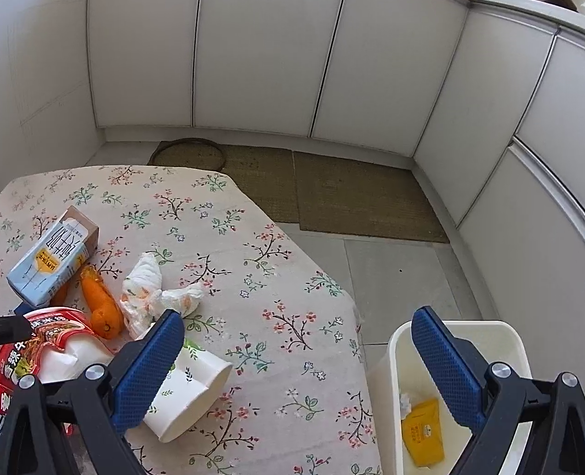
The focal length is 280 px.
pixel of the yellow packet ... (423, 431)
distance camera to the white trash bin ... 31.0 centimeters.
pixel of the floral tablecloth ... (258, 297)
